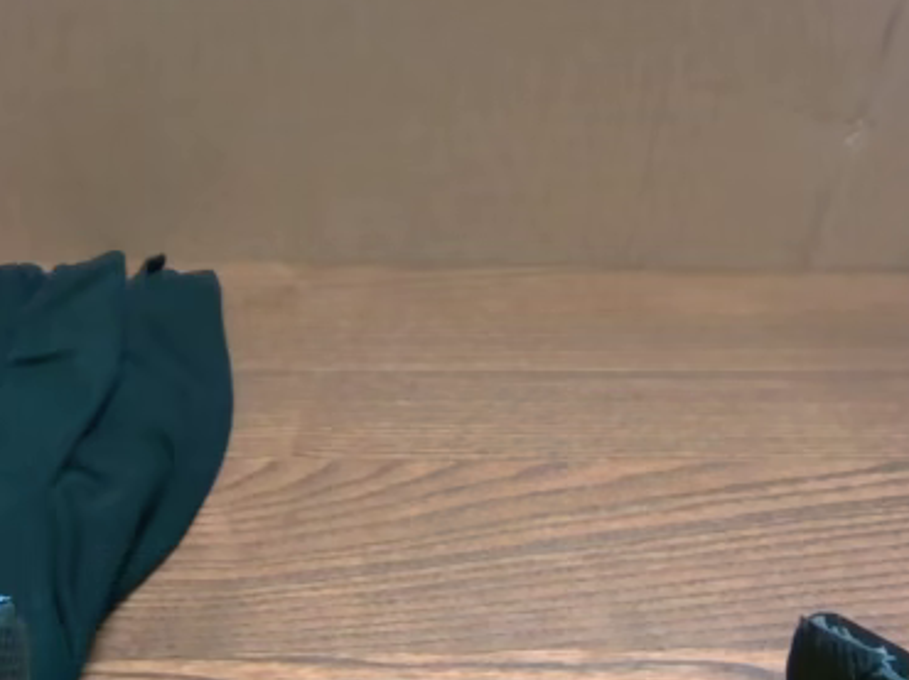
Looking at this frame, should the TCP go left to align with the garment located at (25, 504)? Return a boolean.

True

Report the distance the garment located at (25, 504) lies ahead of the fingertips along the gripper's heading. In centimeters, please.

20.1 centimetres.

